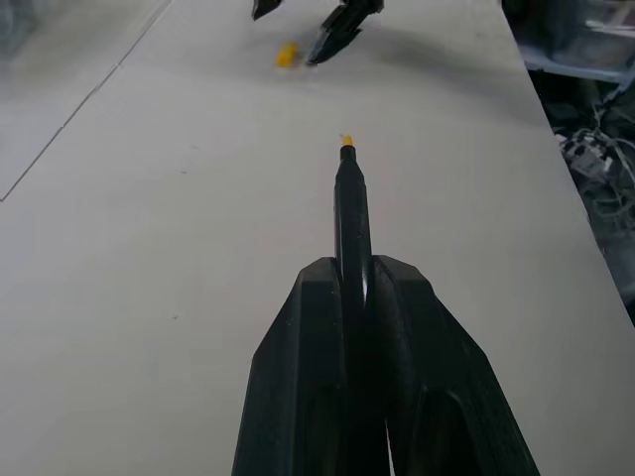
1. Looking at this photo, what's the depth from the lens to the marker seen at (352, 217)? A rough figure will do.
The marker seen at (352, 217) is at a depth of 10 cm.
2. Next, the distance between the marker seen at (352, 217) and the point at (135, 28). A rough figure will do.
Straight-line distance, the marker seen at (352, 217) to the point at (135, 28): 41 cm.
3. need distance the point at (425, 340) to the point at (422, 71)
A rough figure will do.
Going straight from the point at (425, 340) to the point at (422, 71) covers 36 cm.
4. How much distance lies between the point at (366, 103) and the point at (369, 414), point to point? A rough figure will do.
The point at (366, 103) and the point at (369, 414) sit about 30 cm from each other.
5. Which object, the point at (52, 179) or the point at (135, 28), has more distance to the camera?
Comparing how far the point at (52, 179) and the point at (135, 28) are from the camera, the farther is the point at (135, 28).
